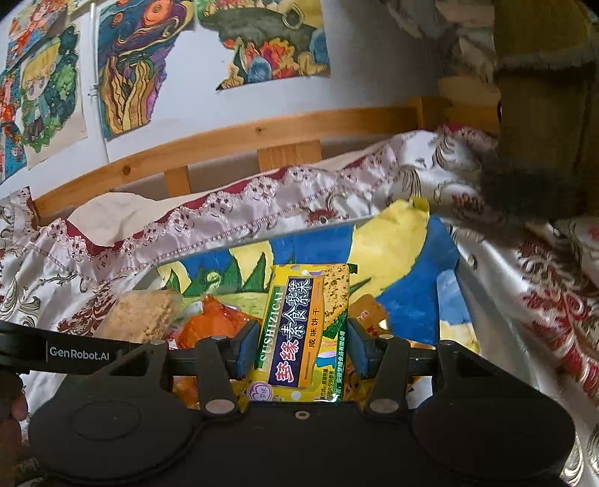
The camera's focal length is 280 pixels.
does the yellow cracker packet located at (305, 330) sit closer to the lens than point (538, 229) does
Reply YES or NO. YES
How far is point (499, 200) from where the picture was taken? approx. 187mm
For this image, determine the depth of point (373, 284). approx. 256mm
Please give distance of the yellow cracker packet located at (305, 330) from point (538, 229). approx. 224mm
In the actual world, point (297, 388) is how far from point (499, 200)? approx. 208mm
How long would a straight line from point (424, 157) to point (509, 162) be? approx. 164mm
